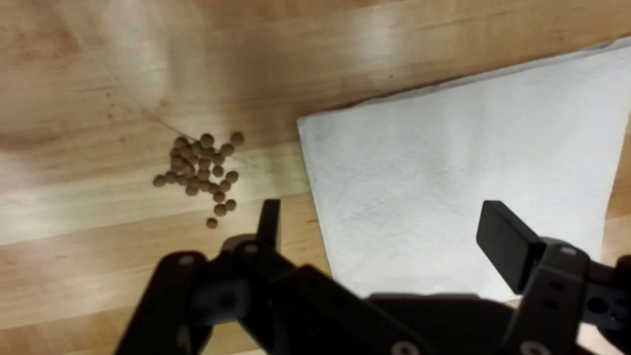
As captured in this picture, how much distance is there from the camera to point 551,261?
110 mm

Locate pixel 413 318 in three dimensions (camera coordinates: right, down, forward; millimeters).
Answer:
(24, 34, 89)

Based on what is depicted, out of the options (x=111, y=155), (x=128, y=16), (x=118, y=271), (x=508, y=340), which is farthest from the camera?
(x=118, y=271)

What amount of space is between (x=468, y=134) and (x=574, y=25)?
65 millimetres

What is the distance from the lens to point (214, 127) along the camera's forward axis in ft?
0.543

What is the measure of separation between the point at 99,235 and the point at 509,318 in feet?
0.600

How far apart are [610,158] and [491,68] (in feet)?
0.300

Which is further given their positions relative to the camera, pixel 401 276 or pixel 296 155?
pixel 401 276

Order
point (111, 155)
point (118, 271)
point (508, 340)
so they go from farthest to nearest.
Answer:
point (118, 271), point (111, 155), point (508, 340)

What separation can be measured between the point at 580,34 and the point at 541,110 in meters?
0.036

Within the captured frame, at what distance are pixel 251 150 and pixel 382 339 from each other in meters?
0.119

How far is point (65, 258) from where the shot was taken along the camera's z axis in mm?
186

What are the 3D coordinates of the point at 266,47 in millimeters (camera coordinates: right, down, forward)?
(-21, -55, 153)

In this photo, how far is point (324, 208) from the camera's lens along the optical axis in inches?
7.49

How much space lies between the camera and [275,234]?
0.127 metres

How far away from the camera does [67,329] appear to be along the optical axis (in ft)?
0.678

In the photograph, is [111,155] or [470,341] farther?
[111,155]

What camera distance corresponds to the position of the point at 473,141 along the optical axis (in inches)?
7.17

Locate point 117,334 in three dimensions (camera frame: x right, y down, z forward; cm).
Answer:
(-11.7, 9.1, 21.2)

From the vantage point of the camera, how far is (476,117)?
0.176 m

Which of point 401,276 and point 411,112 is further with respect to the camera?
point 401,276

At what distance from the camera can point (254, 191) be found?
0.182 m
